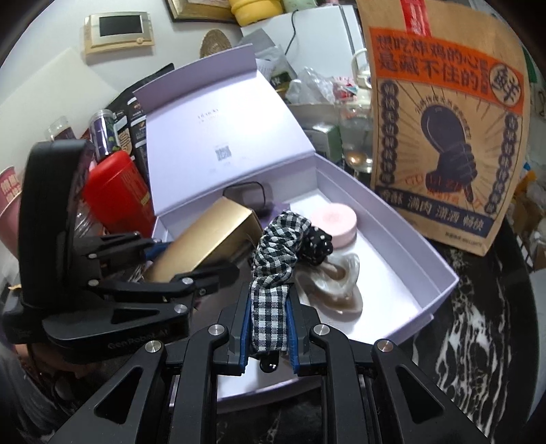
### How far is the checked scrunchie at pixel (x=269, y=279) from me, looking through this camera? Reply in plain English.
It's roughly 0.114 metres from the lens.

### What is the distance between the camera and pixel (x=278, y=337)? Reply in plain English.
About 0.096 metres.

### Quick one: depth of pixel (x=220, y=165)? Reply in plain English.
About 0.253 metres from the camera.

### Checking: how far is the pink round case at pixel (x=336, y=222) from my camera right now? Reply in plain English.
The depth is 0.201 metres.

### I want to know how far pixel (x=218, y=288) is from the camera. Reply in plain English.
About 0.140 metres from the camera.

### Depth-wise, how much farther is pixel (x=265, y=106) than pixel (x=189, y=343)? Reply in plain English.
Pixel (x=265, y=106) is 0.203 metres farther back.

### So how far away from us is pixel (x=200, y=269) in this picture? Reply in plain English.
About 0.139 metres.

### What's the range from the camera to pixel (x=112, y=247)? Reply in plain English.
Pixel (x=112, y=247) sits about 0.144 metres away.

